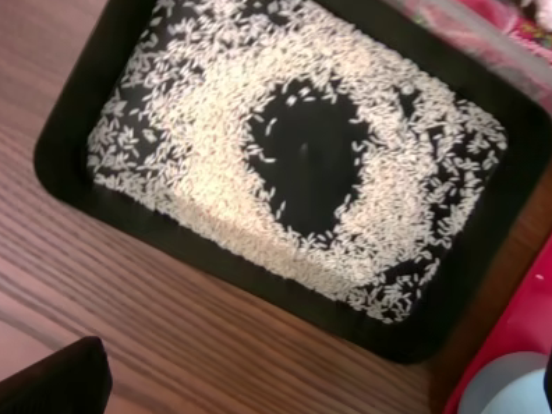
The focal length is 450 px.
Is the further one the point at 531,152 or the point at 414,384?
the point at 414,384

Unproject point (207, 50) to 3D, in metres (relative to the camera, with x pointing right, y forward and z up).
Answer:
(-0.042, 0.288, 0.098)

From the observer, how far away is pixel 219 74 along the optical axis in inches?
11.44

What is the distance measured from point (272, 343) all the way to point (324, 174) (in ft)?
0.41

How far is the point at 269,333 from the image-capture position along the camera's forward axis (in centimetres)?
32.4

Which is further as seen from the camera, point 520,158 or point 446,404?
point 446,404

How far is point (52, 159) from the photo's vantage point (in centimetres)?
27.3

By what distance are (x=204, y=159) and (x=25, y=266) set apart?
135mm

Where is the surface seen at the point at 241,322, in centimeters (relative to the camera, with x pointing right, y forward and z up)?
(-2.3, 32.2, -8.1)

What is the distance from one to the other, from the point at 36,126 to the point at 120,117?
0.168ft

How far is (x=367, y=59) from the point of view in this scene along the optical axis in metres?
0.29

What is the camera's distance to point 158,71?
29.0 centimetres

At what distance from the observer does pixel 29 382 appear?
0.256 feet

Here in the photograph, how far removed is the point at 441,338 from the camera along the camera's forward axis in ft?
0.94

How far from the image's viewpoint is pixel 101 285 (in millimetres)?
316

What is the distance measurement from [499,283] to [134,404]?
0.28 meters

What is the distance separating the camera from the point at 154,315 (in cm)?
32.0

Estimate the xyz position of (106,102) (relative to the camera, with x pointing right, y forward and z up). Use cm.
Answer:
(-10.3, 29.3, 6.5)

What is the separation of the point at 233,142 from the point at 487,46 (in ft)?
0.53

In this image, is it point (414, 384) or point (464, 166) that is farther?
point (414, 384)

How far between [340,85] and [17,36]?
19.8 cm
